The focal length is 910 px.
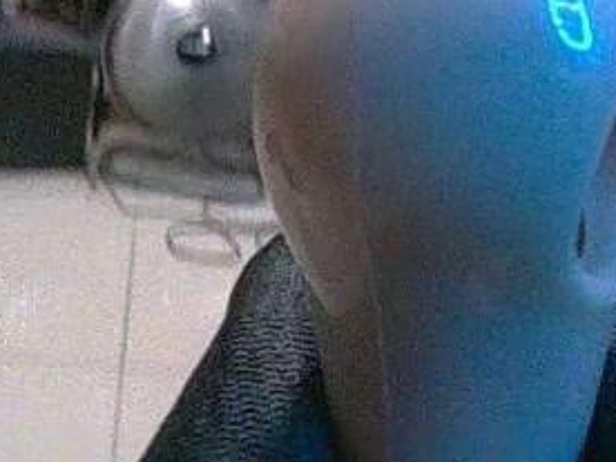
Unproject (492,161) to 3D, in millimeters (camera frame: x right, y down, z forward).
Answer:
(11, -4, 56)

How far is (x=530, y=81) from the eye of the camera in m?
0.056

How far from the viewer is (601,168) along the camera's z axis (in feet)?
0.205

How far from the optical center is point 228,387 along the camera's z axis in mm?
68

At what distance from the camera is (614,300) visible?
62 mm

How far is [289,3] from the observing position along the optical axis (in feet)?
0.207

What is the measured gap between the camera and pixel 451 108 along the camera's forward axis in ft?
0.185

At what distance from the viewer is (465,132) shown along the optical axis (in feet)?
0.185

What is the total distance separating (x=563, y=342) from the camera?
60mm

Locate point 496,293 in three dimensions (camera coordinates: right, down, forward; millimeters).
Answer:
(12, 4, 58)

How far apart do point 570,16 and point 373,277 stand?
0.021m

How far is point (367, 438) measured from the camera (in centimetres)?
6.4

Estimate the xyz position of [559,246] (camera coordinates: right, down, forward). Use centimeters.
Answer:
(1.6, 0.1, 5.8)
